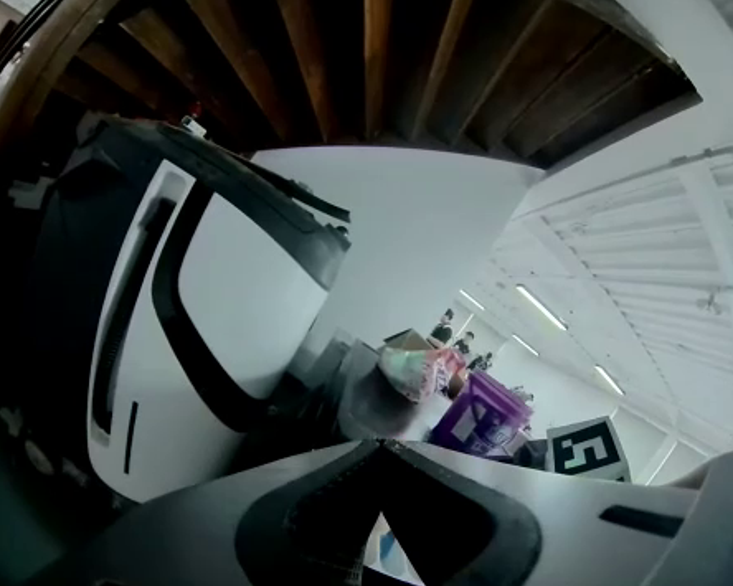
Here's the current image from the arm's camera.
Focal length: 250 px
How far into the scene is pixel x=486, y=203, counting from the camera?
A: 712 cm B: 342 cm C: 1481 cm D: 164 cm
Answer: D
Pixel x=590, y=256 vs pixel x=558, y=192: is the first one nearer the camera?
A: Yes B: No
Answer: B
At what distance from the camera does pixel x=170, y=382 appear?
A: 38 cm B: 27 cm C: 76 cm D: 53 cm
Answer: A
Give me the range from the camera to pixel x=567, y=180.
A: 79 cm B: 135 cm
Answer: B
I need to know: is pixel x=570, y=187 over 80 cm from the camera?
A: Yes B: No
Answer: A
